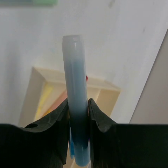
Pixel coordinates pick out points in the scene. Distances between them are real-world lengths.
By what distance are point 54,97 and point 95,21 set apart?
0.206 meters

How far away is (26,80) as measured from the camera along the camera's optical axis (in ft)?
0.925

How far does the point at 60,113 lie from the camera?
9.9 centimetres

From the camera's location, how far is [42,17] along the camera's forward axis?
0.825ft

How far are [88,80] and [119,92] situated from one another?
8.9cm

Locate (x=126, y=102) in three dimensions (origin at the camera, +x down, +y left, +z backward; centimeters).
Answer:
(7.5, -17.1, -54.6)

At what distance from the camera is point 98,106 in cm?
41.9

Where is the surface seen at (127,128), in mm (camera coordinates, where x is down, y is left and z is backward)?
(11, -11, -34)

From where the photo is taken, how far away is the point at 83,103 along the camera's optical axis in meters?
0.110

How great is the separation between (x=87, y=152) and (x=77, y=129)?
27 millimetres

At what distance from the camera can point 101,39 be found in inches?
13.76

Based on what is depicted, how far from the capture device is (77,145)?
0.395 ft

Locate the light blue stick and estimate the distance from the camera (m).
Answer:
[74,80], 0.103 m

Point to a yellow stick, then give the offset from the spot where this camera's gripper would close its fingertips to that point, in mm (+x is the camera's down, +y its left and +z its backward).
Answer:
[45, 98], offset (15, 86, -172)

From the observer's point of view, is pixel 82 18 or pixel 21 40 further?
pixel 82 18

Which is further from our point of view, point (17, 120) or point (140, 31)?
point (140, 31)

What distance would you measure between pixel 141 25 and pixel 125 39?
0.255ft

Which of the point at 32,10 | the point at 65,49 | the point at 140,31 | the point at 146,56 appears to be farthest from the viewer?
the point at 146,56

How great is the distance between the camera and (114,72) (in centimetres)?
42.8
